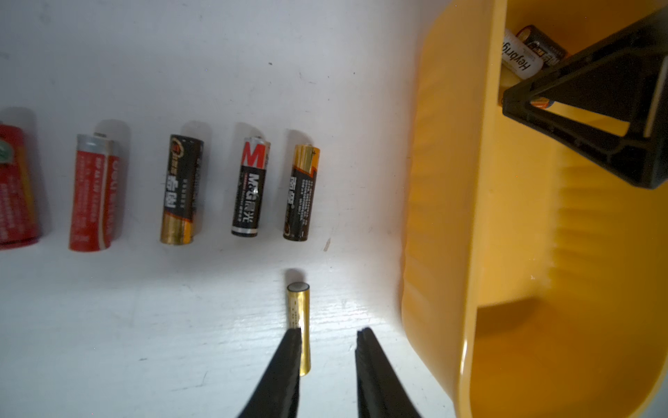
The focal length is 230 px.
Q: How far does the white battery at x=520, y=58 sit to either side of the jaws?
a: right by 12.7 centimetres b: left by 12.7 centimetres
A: a
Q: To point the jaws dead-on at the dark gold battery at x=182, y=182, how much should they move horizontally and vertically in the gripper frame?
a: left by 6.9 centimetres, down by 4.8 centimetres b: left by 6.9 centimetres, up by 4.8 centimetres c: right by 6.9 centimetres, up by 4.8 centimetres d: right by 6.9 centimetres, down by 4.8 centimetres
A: b
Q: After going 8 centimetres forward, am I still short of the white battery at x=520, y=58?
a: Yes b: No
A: a
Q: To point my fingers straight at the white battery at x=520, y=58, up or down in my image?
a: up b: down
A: a
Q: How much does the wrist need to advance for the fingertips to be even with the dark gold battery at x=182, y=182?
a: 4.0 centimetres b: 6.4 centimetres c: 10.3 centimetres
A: a
